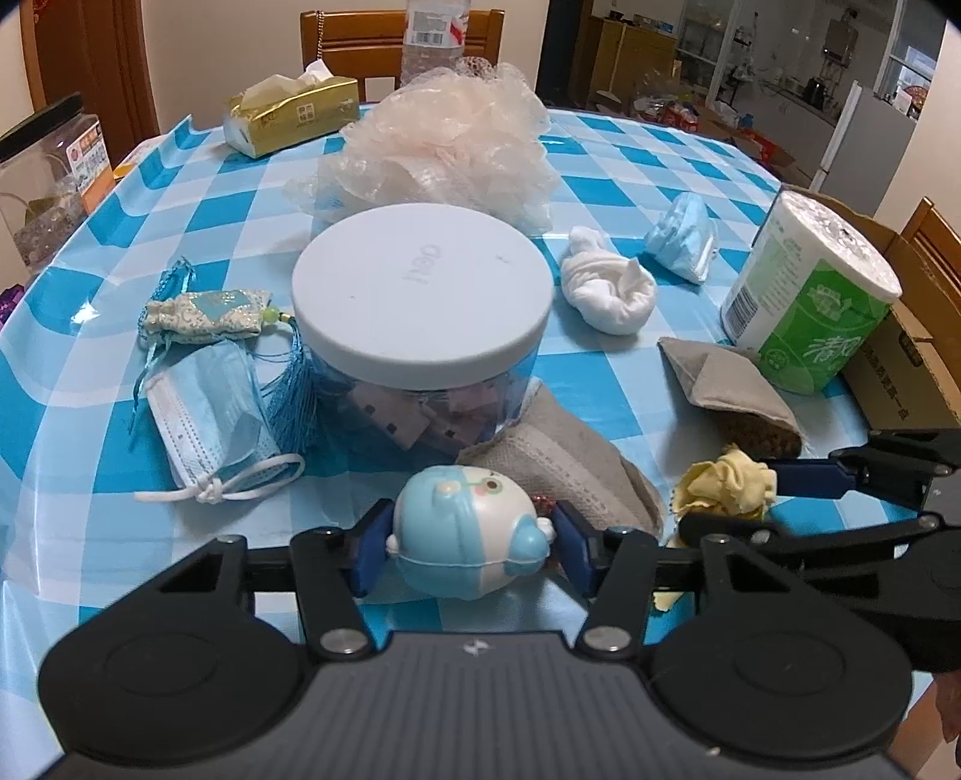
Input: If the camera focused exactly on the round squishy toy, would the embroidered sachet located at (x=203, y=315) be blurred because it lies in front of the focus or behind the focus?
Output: Behind the focus
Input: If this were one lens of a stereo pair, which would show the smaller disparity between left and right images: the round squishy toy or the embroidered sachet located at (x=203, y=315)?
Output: The embroidered sachet
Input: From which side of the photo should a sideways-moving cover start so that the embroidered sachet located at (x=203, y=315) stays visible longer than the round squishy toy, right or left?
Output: Right
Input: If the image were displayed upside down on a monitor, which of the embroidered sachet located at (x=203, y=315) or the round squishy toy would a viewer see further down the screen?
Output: The embroidered sachet
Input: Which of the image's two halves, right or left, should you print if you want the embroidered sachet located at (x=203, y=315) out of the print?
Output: Right
